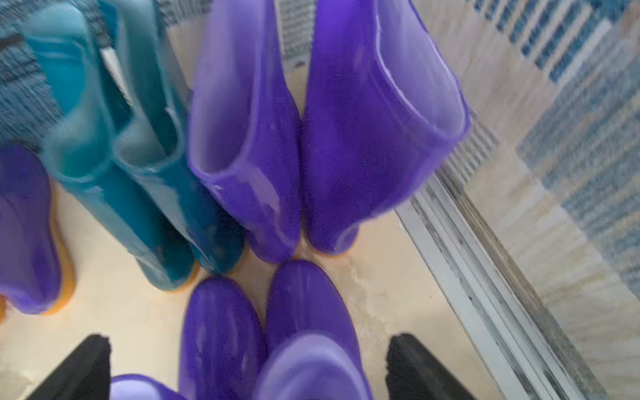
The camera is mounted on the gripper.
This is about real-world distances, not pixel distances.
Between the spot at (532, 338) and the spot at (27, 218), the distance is 58 cm.
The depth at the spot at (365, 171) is 29 cm.
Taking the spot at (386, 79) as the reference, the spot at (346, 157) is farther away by 11 cm.
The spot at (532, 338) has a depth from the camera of 46 cm.
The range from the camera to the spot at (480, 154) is 44 cm.
